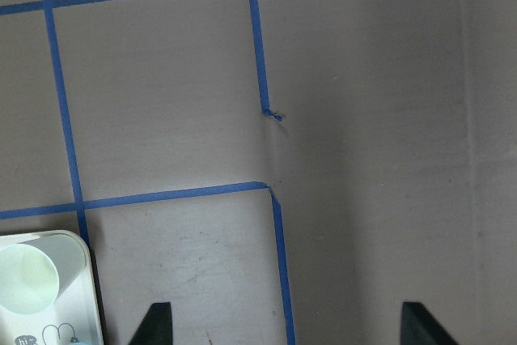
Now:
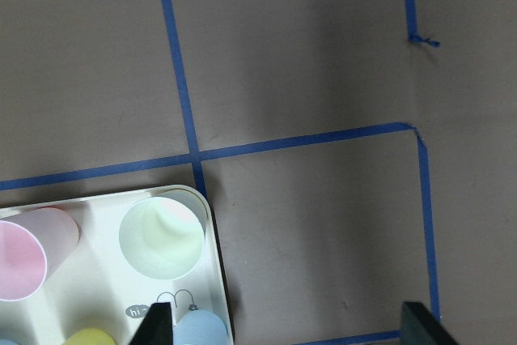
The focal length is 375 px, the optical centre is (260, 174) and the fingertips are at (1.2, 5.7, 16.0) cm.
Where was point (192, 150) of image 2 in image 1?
[77, 200]
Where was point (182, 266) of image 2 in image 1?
[45, 303]
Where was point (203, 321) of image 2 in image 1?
out of view
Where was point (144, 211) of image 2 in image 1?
[24, 253]
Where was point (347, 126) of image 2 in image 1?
[212, 184]
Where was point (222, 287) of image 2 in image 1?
[98, 322]
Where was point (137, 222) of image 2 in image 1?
[14, 262]
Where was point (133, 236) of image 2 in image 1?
[8, 275]
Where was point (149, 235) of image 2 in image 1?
[28, 274]
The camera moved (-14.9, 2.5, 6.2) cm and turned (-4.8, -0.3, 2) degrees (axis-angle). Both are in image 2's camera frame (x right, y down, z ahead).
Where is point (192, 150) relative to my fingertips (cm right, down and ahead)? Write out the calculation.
In image 1: (77, 200)
Lens distortion: small
Without the rotation = (77, 200) rotated by (4.8, 0.3, -2) degrees = (80, 175)
Shift in x = 80 - 192 = -112 px
Pixels from centre = 80 - 260 = -180 px
Depth = (focal length * move right - pixels from centre * move ahead) / shift = (375 * (-14.9) - (-180) * 6.2) / (-112) = (-5587.5 - (-1116)) / (-112) = -4471.5 / (-112) = 39.9 cm
Right of the camera = (x - centre x) * depth / focal length = (192 - 260) * 39.9 / 375 = -7.2 cm
Down from the camera = (y - centre y) * depth / focal length = (150 - 174) * 39.9 / 375 = -2.6 cm
Offset = (right, down, depth) - fingertips = (-7.2, -2.6, 39.9) - (1.2, 5.7, 16.0) = (-8.4, -8.3, 23.9) cm
Is that point where the fingertips would close? no
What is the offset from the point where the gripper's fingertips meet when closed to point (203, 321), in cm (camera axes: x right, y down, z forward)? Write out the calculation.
In image 1: out of view, so can't triangulate
Depth by eye: about 39.3 cm
Right of the camera = (x - centre x) * depth / focal length = (203 - 260) * 39.3 / 375 = -6.0 cm
Down from the camera = (y - centre y) * depth / focal length = (321 - 174) * 39.3 / 375 = 15.4 cm
Offset = (right, down, depth) - fingertips = (-6.0, 15.4, 39.3) - (1.2, 5.7, 16.0) = (-7.2, 9.7, 23.3) cm
Is that point where the fingertips would close? no
